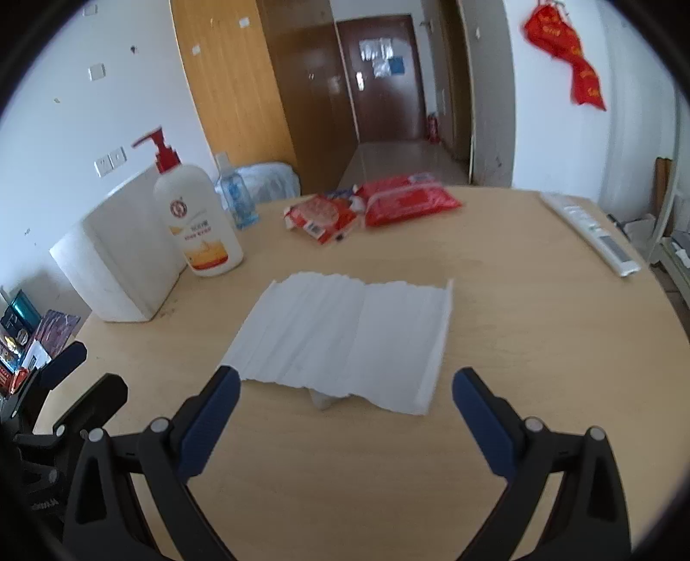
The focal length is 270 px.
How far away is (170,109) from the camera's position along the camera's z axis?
0.974 metres

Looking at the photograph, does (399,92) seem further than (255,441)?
Yes

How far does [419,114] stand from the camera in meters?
2.962

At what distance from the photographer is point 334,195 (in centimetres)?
36.2

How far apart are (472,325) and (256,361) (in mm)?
171

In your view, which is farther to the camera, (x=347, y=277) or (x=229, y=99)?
(x=229, y=99)

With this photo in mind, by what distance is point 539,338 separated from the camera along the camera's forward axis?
16.6 cm

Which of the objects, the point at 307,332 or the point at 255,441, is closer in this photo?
the point at 255,441

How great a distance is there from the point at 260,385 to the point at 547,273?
0.935 ft

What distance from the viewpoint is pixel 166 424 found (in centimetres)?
6.3

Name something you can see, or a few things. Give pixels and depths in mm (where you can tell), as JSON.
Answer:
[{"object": "round wooden table", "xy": [539, 345], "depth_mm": 161}, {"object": "small blue bottle", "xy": [237, 194], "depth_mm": 354}, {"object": "white remote", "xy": [591, 233]}, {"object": "flat white paper tissue", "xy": [345, 337], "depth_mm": 197}, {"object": "lotion pump bottle", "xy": [196, 220], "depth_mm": 250}, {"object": "white foam box", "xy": [121, 255], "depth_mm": 220}]

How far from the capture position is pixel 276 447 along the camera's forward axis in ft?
0.491

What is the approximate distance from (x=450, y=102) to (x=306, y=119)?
1.686 meters

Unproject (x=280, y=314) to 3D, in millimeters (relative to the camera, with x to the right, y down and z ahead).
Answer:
(-57, 18, 228)

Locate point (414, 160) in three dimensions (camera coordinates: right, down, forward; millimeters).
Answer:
(756, -1465, 2576)

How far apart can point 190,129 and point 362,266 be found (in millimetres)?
1650

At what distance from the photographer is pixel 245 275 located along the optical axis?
0.293 meters

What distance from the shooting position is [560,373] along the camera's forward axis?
5.54 inches
